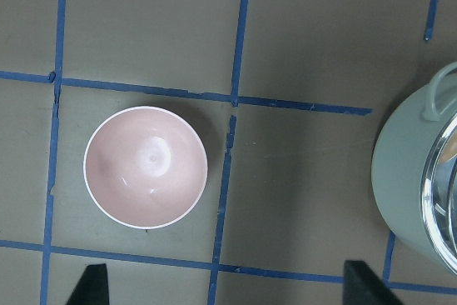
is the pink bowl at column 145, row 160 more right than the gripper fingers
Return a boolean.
false
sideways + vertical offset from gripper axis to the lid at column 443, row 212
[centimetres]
25.2 cm right, 5.3 cm down
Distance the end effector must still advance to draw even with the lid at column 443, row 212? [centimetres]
24.7 cm
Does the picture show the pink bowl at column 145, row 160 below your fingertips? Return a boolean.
false
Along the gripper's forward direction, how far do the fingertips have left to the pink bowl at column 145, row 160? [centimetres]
35.8 cm
